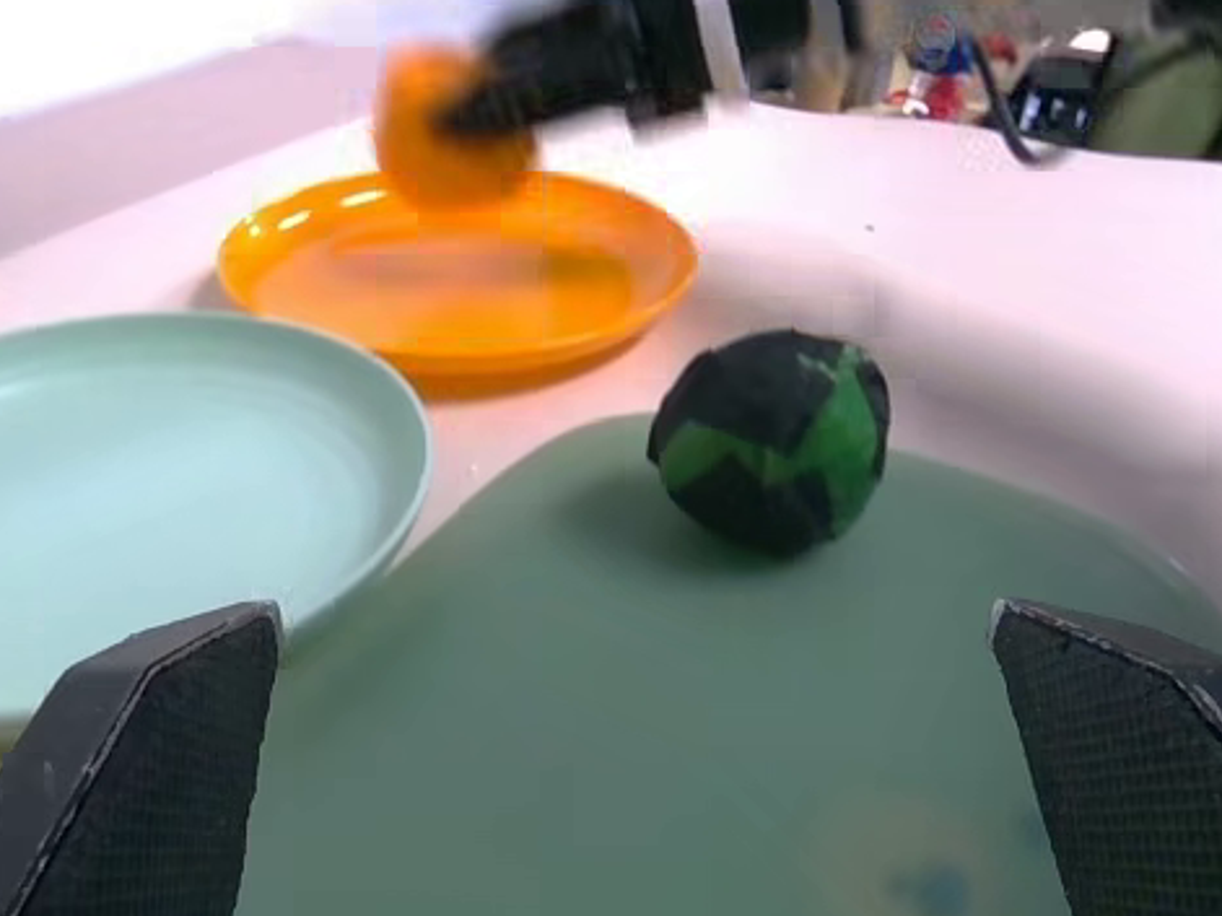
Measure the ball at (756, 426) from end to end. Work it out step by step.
True span ≈ 5.9 cm
Endpoints: (673, 385), (875, 486)
Span in the image = √((875 - 673)² + (486 - 385)²) = 226 px
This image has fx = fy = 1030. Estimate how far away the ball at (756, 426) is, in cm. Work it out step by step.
Depth = focal length · true span / span in the image = 1030 · 5.9 / 226 = 26.9 cm
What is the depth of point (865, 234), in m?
0.493
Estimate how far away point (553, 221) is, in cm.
48.0
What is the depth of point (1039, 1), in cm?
29.3
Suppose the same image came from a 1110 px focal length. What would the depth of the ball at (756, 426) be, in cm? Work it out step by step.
Depth = focal length · true span / span in the image = 1110 · 5.9 / 226 = 29.0 cm
